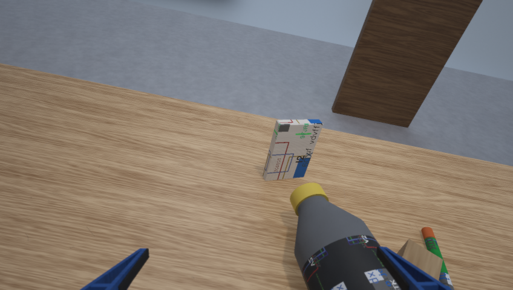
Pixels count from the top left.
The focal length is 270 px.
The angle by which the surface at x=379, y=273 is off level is 0 deg.
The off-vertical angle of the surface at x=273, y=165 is 0 deg.
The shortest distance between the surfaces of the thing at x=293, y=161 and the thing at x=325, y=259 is 4.8 cm.
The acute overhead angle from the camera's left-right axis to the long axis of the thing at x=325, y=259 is 76 deg.
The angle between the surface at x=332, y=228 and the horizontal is 24 deg.
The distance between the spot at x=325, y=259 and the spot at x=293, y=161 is 12.4 cm.
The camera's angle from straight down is 55 deg.
